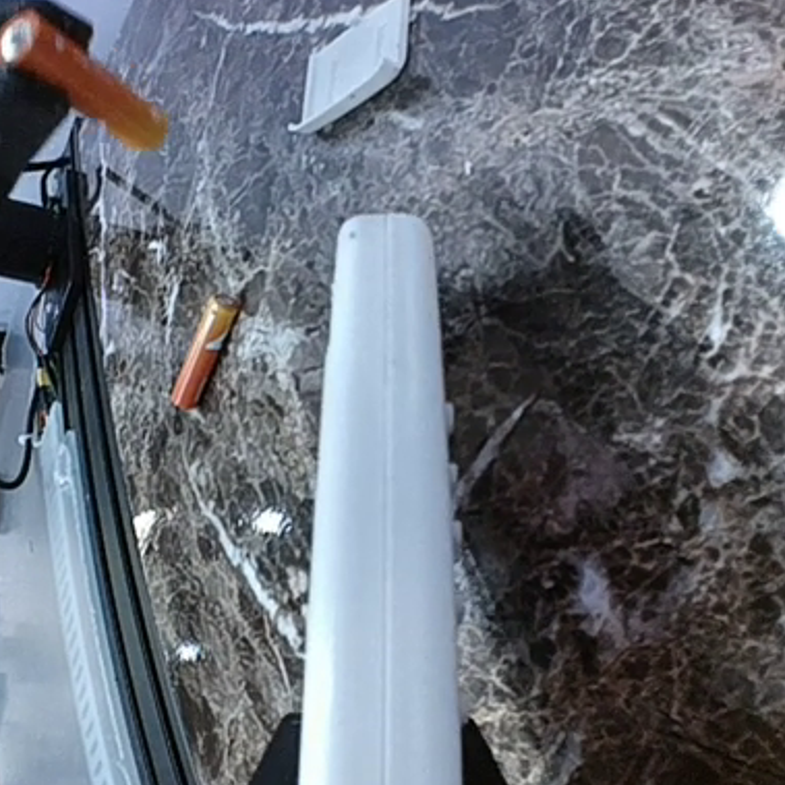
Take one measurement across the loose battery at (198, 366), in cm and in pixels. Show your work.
Real span ≈ 4.4 cm
Edges: (181, 406), (229, 296)
Span in pixels = √((229 − 181)² + (406 − 296)²) = 120 px
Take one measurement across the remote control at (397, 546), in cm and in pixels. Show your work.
Real span ≈ 1.6 cm
Edges: (311, 546), (452, 546)
Span in pixels = 452 − 311 = 141 px
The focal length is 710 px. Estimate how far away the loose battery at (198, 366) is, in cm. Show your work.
Depth = focal length × real span / span in pixels = 710 × 4.4 / 120 = 26.0 cm
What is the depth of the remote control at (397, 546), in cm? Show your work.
Depth = focal length × real span / span in pixels = 710 × 1.6 / 141 = 8.1 cm
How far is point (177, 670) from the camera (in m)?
0.24
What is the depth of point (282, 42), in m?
0.25
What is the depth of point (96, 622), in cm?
31.2
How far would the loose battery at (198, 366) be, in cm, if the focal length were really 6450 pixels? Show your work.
Depth = focal length × real span / span in pixels = 6450 × 4.4 / 120 = 236.5 cm
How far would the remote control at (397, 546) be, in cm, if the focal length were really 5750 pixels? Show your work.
Depth = focal length × real span / span in pixels = 5750 × 1.6 / 141 = 65.2 cm
